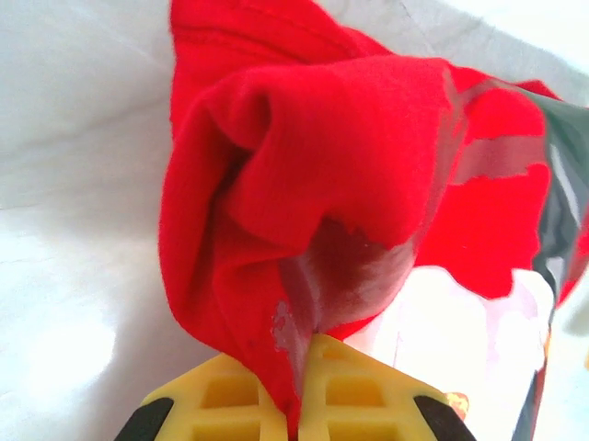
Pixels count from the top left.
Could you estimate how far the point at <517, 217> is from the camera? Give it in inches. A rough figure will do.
4 inches

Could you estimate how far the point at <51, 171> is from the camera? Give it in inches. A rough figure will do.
4 inches

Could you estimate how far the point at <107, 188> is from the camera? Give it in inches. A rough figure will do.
4 inches

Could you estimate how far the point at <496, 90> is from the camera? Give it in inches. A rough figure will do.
4 inches

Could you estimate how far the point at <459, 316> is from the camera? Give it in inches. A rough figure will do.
4 inches

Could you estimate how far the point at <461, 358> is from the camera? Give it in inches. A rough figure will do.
5 inches

